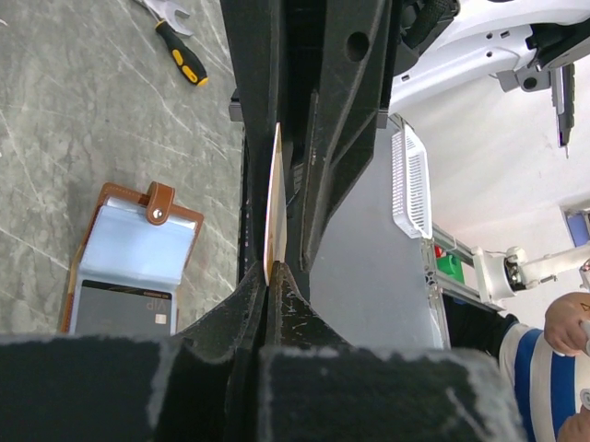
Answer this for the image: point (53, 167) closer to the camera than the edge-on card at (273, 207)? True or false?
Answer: false
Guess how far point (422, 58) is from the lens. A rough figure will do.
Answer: about 43 centimetres
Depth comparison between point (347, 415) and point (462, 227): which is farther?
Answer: point (462, 227)
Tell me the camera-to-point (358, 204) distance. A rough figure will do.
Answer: about 73 centimetres
